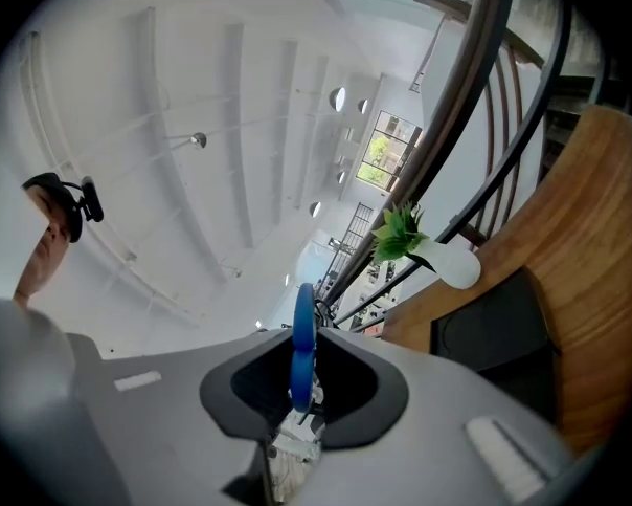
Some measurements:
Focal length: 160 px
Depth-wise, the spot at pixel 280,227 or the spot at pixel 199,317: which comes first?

spot at pixel 199,317

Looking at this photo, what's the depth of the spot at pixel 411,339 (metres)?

0.46

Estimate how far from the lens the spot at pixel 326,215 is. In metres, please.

6.64

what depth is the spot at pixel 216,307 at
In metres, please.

3.96

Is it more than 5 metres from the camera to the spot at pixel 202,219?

No

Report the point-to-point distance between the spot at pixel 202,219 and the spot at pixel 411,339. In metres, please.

3.37

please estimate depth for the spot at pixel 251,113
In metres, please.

2.35

